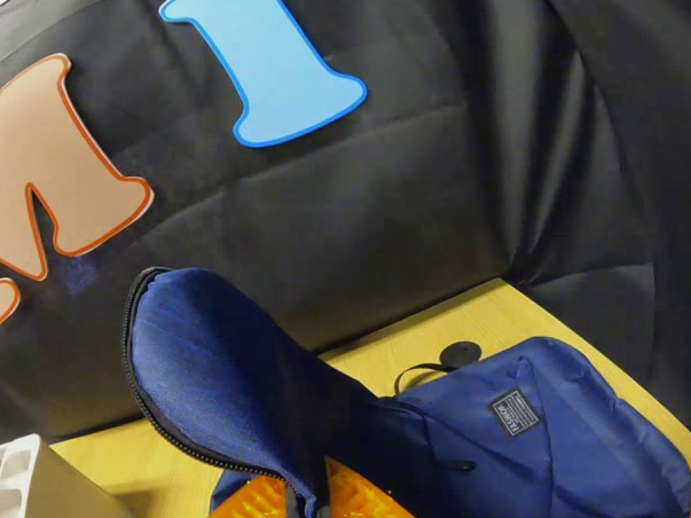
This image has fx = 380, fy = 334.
Measured in 3D, the distance from pixel (x=258, y=469) to the bookshelf @ (x=45, y=517) is 344 millimetres.
From the look of it, the bookshelf @ (x=45, y=517) is 176 millimetres from the camera.
The distance from the camera to pixel (x=488, y=68) exceeds that to pixel (x=136, y=59) by 87 millimetres.
The camera's distance to pixel (x=470, y=219) comes out to 470 millimetres.
Straight-line distance, pixel (x=416, y=360) to pixel (x=313, y=315): 150 millimetres.
From the lens, pixel (x=313, y=315) is about 471 millimetres away.
Comparing how far pixel (x=258, y=469) and pixel (x=416, y=360) are from the camera, the farther is pixel (x=416, y=360).
